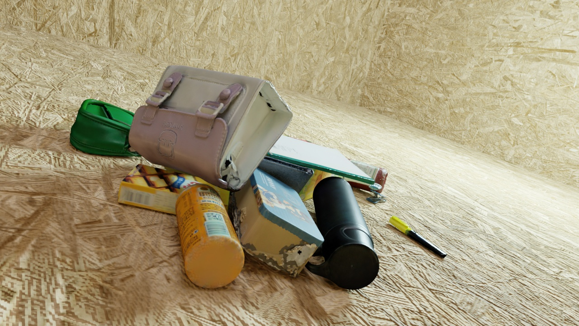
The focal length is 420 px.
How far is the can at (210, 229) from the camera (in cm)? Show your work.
Edges: (200, 184), (217, 288)
True size parallel to the image plane ≈ 11.7 cm
Size in pixels = √((217 - 200)² + (288 - 184)²) = 105 px
Distance from the camera = focal length × true size / size in pixels = 420 × 11.7 / 105 = 46.8 cm
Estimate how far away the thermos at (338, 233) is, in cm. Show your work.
Edges: (347, 183), (337, 286)
True size parallel to the image plane ≈ 14.5 cm
Size in pixels = √((347 - 337)² + (286 - 183)²) = 103 px
Distance from the camera = focal length × true size / size in pixels = 420 × 14.5 / 103 = 59.1 cm
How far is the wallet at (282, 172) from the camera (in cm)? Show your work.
Edges: (264, 157), (307, 182)
True size parallel to the image plane ≈ 7.4 cm
Size in pixels = √((307 - 264)² + (182 - 157)²) = 50 px
Distance from the camera = focal length × true size / size in pixels = 420 × 7.4 / 50 = 62.2 cm
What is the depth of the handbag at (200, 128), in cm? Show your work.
Edges: (146, 99), (273, 144)
True size parallel to the image plane ≈ 18.4 cm
Size in pixels = √((273 - 146)² + (144 - 99)²) = 135 px
Distance from the camera = focal length × true size / size in pixels = 420 × 18.4 / 135 = 57.2 cm
